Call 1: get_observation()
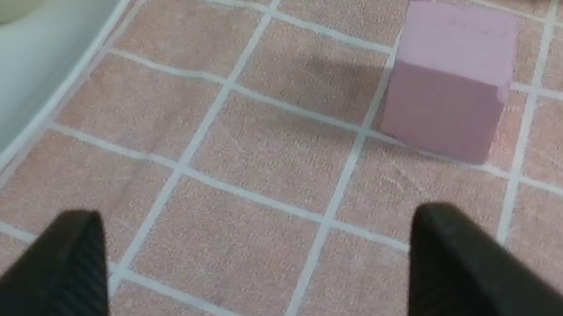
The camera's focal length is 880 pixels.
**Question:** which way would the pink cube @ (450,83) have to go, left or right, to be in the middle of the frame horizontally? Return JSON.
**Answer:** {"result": "left"}

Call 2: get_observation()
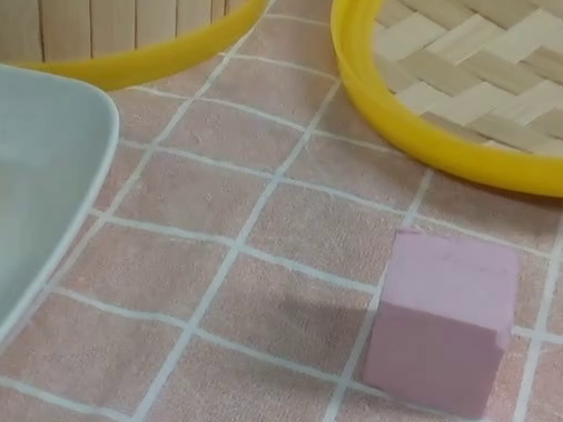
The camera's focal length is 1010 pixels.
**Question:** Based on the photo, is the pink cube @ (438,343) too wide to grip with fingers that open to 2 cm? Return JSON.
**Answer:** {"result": true}

